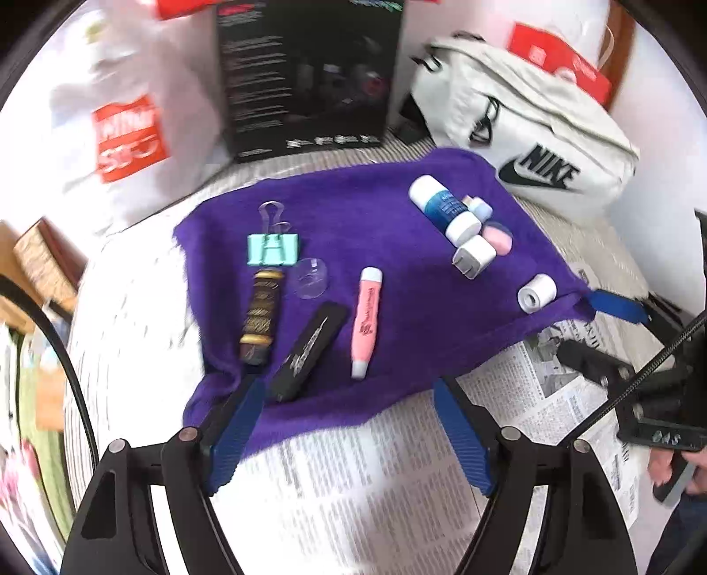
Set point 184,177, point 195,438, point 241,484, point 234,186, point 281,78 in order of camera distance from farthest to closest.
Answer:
1. point 234,186
2. point 184,177
3. point 281,78
4. point 241,484
5. point 195,438

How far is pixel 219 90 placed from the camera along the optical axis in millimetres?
212

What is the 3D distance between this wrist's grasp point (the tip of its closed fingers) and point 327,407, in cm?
3.3

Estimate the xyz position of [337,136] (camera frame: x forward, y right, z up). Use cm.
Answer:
(31.4, -1.6, 22.8)

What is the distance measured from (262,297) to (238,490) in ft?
0.476

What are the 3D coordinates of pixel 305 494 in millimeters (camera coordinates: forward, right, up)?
(148, -30, -124)

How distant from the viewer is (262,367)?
18.3 cm

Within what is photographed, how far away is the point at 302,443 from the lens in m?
0.166

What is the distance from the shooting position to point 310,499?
0.480 ft

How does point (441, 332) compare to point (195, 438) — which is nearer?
point (195, 438)

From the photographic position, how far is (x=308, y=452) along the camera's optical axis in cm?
16.3

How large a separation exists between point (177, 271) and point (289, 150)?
0.705ft

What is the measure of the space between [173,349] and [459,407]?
0.212 meters

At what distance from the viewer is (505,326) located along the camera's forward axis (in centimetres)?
17.4

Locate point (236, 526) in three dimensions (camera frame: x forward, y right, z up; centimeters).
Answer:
(12.9, -7.8, -15.0)

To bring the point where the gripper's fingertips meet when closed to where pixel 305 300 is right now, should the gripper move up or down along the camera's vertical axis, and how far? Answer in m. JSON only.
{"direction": "up", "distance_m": 0.040}

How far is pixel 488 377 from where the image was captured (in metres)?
0.194

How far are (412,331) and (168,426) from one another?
205mm

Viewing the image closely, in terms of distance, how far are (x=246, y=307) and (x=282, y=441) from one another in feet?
0.350

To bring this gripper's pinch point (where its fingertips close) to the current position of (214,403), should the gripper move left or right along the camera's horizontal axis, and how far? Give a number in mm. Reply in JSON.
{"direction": "left", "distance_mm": 80}

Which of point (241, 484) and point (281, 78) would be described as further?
point (281, 78)

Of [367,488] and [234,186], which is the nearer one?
[367,488]

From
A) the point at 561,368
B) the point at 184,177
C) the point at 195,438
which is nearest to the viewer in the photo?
the point at 195,438

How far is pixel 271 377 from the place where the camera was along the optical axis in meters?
0.182

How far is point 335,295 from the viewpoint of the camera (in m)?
0.216

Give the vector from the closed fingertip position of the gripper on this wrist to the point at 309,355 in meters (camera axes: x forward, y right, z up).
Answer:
(0.049, -0.026, 0.002)

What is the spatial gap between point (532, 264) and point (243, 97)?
0.374 m
